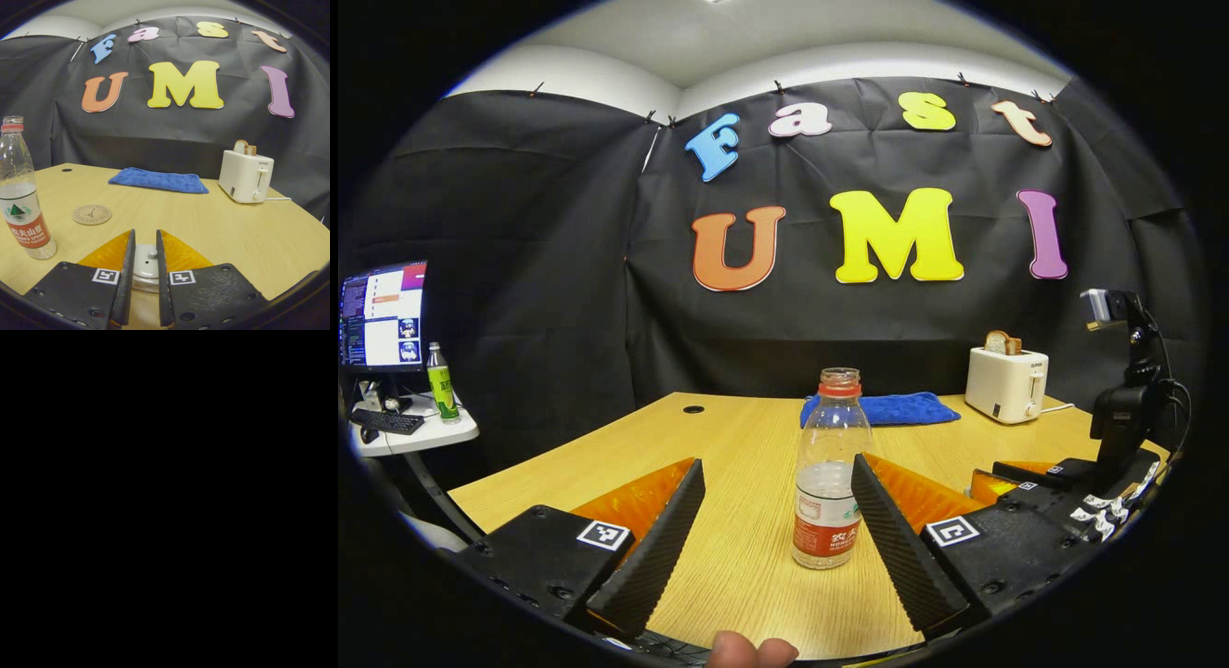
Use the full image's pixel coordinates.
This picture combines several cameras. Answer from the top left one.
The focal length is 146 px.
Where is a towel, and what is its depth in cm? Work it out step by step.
Location: (160, 180)
Edges: (115, 175), (204, 185)
Span in the image = √((204 - 115)² + (185 - 175)²) = 90 px
Physical span ≈ 34.6 cm
Distance from the camera = focal length · physical span / span in the image = 146 · 34.6 / 90 = 56.1 cm
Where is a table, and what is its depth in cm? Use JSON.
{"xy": [222, 229], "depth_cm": 25.8}
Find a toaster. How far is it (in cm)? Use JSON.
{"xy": [245, 176], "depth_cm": 36.0}
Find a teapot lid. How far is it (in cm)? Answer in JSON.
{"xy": [146, 261], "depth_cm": 8.9}
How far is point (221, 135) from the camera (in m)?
0.553
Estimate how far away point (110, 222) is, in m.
0.278
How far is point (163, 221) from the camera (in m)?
0.295
